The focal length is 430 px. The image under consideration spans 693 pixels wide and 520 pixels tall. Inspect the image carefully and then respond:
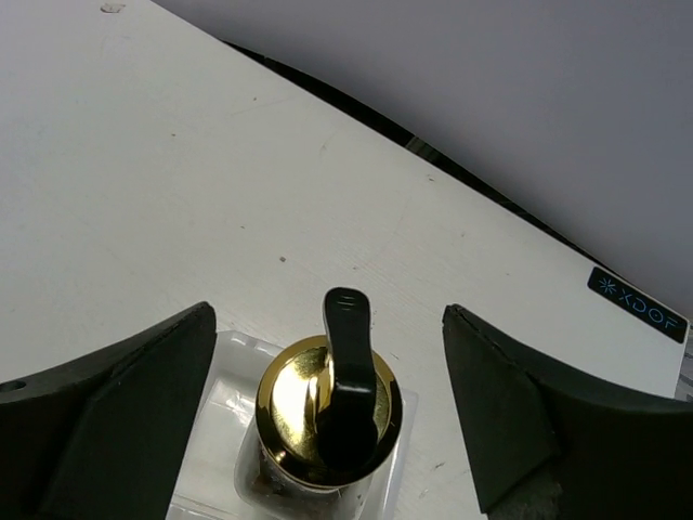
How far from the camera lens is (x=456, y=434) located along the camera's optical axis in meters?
0.361

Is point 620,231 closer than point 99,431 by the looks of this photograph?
No

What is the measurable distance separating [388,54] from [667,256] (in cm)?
38.6

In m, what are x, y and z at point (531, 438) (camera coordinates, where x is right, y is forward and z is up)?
(0.035, 0.080, -0.033)

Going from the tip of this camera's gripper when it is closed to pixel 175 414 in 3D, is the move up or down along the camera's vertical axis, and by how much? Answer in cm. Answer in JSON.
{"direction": "down", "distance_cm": 2.4}

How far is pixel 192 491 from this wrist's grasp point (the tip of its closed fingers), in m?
0.233

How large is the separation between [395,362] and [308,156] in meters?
0.258

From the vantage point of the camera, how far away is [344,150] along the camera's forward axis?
1.667 feet

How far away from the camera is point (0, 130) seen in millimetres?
457

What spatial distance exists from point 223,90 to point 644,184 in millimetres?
490

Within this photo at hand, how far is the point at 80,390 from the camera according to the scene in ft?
0.246

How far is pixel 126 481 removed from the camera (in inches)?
3.53

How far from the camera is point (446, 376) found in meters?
0.387

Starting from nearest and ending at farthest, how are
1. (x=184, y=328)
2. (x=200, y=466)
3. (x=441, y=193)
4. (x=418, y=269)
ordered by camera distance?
1. (x=184, y=328)
2. (x=200, y=466)
3. (x=418, y=269)
4. (x=441, y=193)

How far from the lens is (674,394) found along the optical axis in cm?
40.8

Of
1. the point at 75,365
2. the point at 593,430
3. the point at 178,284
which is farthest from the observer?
the point at 178,284

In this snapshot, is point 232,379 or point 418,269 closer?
point 232,379

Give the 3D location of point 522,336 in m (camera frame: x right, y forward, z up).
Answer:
(0.173, 0.417, -0.069)

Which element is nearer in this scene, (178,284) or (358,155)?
(178,284)

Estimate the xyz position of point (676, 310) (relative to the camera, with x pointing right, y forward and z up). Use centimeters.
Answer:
(36.5, 46.5, -4.9)

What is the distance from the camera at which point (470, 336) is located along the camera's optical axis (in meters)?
0.119

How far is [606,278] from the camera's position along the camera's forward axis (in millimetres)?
465

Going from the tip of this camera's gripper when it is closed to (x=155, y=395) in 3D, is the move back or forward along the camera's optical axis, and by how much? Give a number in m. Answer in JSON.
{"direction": "back", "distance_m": 0.047}

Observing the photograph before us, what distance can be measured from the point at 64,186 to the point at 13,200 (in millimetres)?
46

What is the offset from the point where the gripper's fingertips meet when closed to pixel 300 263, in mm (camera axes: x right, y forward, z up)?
(-40, 275, 19)

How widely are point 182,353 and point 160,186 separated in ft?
1.236

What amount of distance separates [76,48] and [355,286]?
0.479 metres
